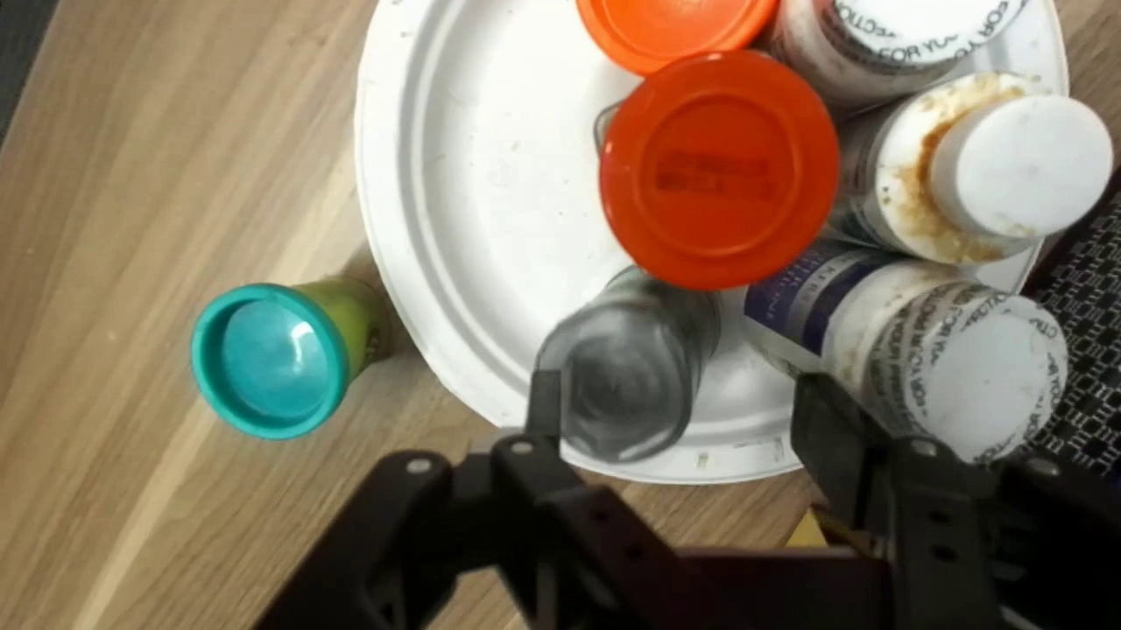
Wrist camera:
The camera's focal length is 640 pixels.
> Tell me the width of the red-capped spice bottle at x=722, y=170 in the real world. Give it in metres. Format: JSON
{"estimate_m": 0.042}
> Figure out the length of the teal-lidded tub. Give it in metres. Format: JSON
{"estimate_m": 0.069}
> Say which is more distant from the camera: the grey-topped jar or the red-capped spice bottle at x=722, y=170. Format: JSON
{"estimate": "grey-topped jar"}
> Tell me how far into the scene the table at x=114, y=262 sits, measured from the camera. Give it in metres. Format: JSON
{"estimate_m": 0.262}
> Would you say the teal-lidded tub is wider than 0.08 metres? Format: JSON
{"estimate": false}
> The teal-lidded tub or the white bottle at x=968, y=375: which one is nearer the camera? Format: JSON
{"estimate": "white bottle"}
